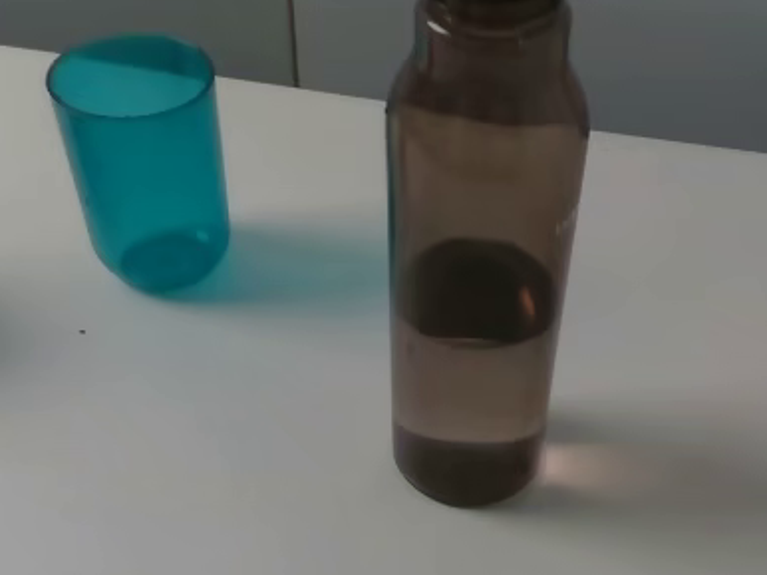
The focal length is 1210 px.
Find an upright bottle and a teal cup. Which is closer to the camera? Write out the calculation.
Upright bottle: pixel (489, 263), depth: about 39.8 cm
Teal cup: pixel (144, 164), depth: about 52.2 cm
Depths: 39.8 < 52.2
Answer: upright bottle
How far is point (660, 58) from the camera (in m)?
0.786
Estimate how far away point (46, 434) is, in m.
0.510
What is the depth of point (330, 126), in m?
0.659
